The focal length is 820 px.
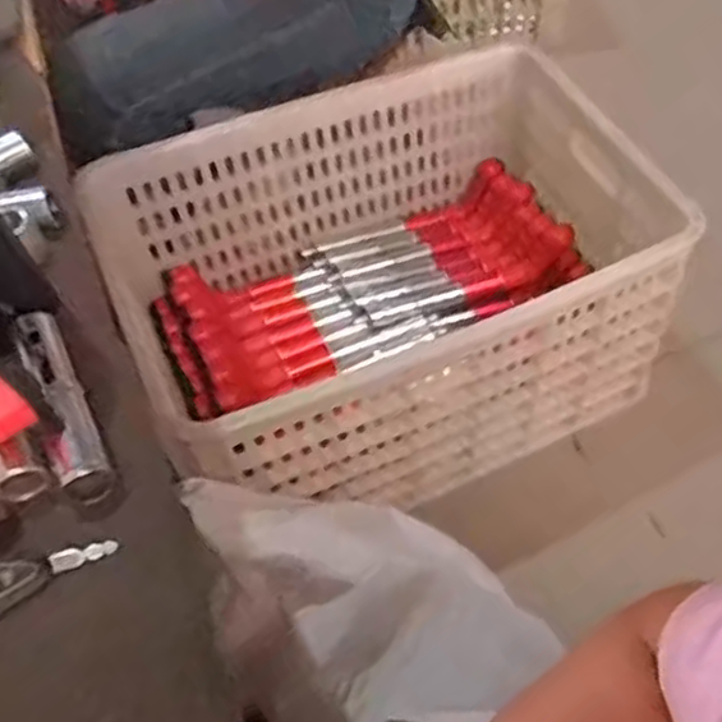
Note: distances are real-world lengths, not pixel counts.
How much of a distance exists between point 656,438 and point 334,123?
2.188 ft

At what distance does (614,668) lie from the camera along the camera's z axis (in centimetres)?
36.1

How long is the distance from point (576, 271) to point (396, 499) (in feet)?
1.40

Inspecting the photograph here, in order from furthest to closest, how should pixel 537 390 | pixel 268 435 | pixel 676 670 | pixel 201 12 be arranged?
pixel 201 12 → pixel 537 390 → pixel 268 435 → pixel 676 670

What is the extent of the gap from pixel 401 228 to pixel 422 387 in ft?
1.49

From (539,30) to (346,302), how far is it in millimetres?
960

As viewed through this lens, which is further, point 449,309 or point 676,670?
point 449,309

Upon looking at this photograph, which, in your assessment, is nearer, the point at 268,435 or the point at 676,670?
the point at 676,670

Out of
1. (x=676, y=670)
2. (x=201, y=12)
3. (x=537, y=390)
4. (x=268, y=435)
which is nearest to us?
(x=676, y=670)

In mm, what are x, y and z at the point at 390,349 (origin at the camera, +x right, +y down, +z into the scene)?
(45, -17, 1177)

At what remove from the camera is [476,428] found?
1013mm

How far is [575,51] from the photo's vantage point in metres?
1.88

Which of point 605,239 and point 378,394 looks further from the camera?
point 605,239

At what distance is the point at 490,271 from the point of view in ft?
3.92

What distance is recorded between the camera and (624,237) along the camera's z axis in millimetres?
1071

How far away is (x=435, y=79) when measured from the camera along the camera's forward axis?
3.805ft

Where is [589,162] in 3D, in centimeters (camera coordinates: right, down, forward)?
(30.7, -26.7, 106.2)

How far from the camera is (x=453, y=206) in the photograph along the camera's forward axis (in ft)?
4.25

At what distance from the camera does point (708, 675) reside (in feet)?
1.03

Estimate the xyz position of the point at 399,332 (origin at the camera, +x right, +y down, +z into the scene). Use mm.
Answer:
(58, -42, 1182)

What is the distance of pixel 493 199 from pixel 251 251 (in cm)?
37.7

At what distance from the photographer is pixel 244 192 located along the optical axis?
117.0cm

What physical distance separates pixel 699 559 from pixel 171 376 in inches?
28.49
